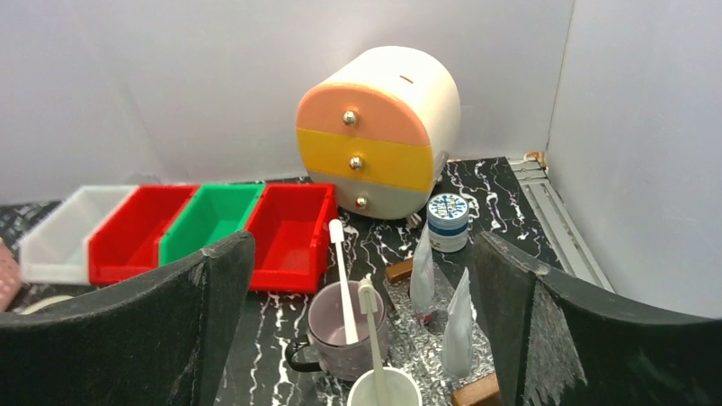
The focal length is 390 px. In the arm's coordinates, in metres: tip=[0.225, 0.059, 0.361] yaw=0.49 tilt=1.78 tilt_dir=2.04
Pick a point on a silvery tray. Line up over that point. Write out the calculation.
Silvery tray: at (423, 344)
Where the gripper would land: below the image
Offset right in the image: about 0.023 m
Offset up in the image: about 0.130 m
Image right, in the arm's axes = (cos(yaw), sin(yaw)) = (cos(0.49), sin(0.49)) = (0.882, 0.471)
Image up, in the arm's axes = (-sin(yaw), cos(yaw)) = (-0.471, 0.882)
Move = offset right * image right + offset up * image up = 0.023 * (0.882, 0.471) + 0.130 * (-0.471, 0.882) = (-0.041, 0.125) m
Target = tip + move = (0.225, 0.059) + (-0.041, 0.125) = (0.184, 0.184) m
Length of the move = sqrt((-0.041)^2 + 0.125^2) = 0.132 m
Lined up to begin with (within 0.02 m)? 0.132 >= 0.02, so no
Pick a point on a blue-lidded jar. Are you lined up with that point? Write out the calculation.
Blue-lidded jar: at (447, 221)
Where the gripper would land: below the image
Offset right in the image: about 0.076 m
Offset up in the image: about 0.319 m
Image right, in the arm's axes = (cos(yaw), sin(yaw)) = (cos(0.49), sin(0.49)) = (0.882, 0.471)
Image up, in the arm's axes = (-sin(yaw), cos(yaw)) = (-0.471, 0.882)
Move = offset right * image right + offset up * image up = 0.076 * (0.882, 0.471) + 0.319 * (-0.471, 0.882) = (-0.083, 0.317) m
Target = tip + move = (0.225, 0.059) + (-0.083, 0.317) = (0.142, 0.376) m
Length of the move = sqrt((-0.083)^2 + 0.317^2) = 0.328 m
Lined up (within 0.02 m)? 0.328 >= 0.02, so no
